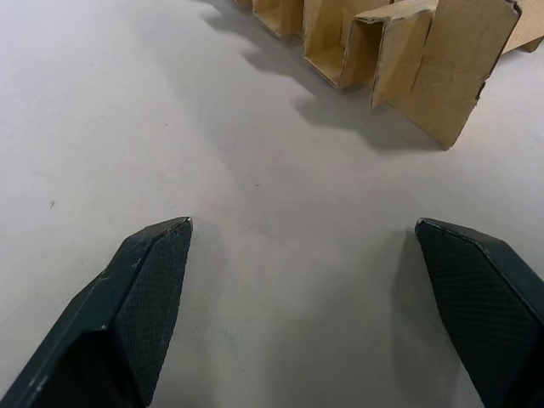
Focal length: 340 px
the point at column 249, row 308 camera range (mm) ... 92
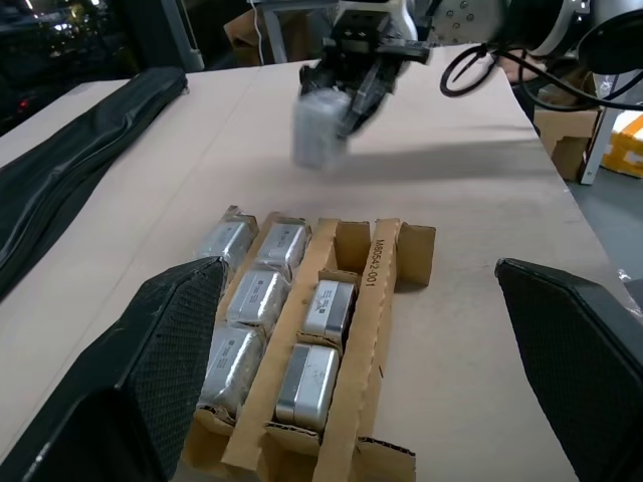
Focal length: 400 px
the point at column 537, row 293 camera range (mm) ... 83
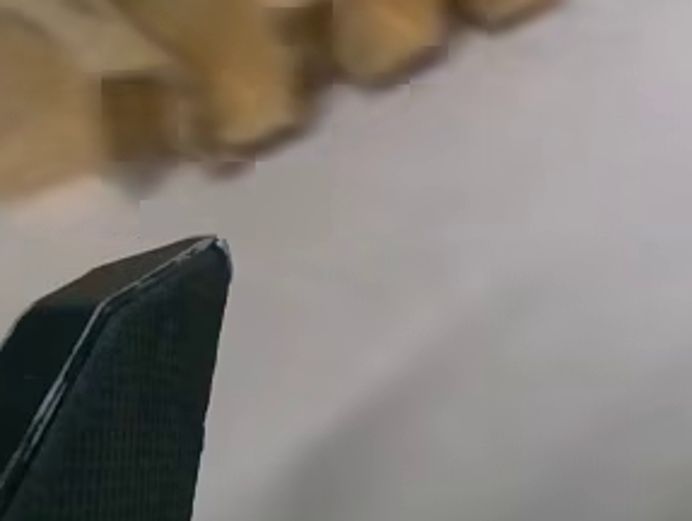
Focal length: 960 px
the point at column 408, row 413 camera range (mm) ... 170
